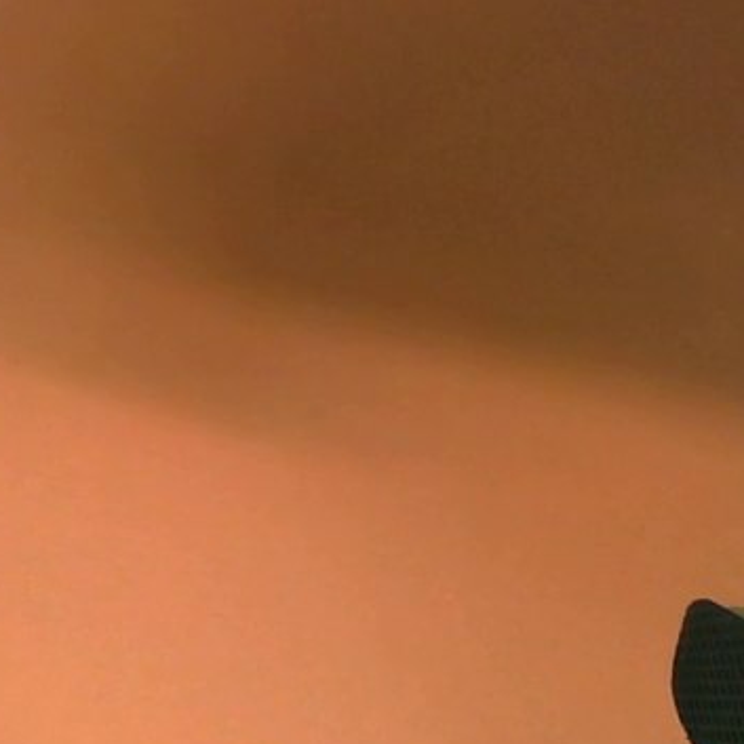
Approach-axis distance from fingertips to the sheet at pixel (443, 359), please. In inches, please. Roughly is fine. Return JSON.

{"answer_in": 2}

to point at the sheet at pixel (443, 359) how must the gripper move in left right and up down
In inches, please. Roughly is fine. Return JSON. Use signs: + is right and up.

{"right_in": 1, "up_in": 0}

